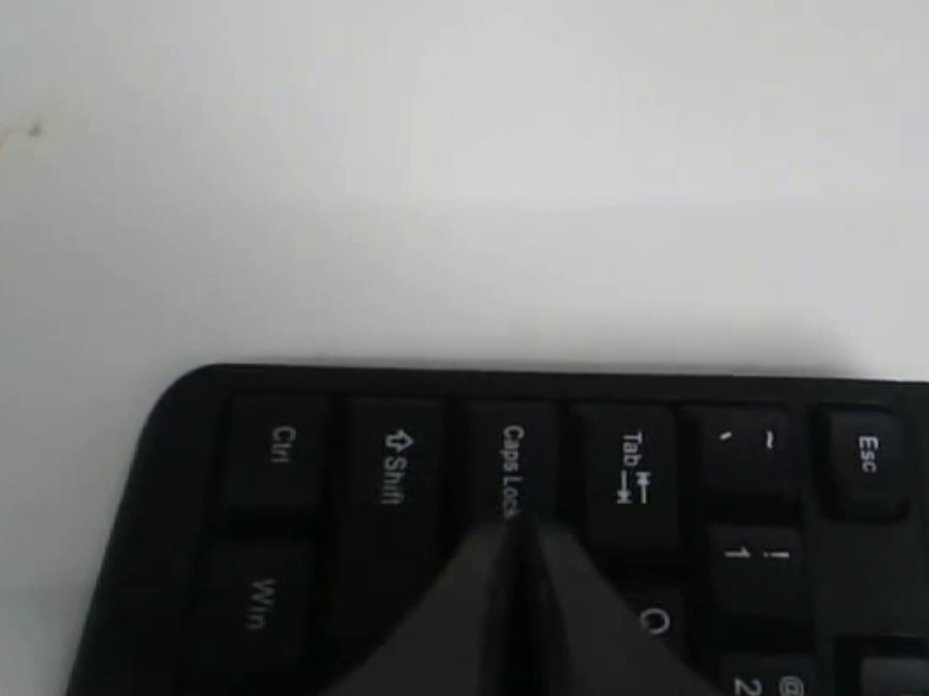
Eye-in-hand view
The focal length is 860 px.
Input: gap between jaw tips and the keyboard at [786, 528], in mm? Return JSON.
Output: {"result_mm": 45}
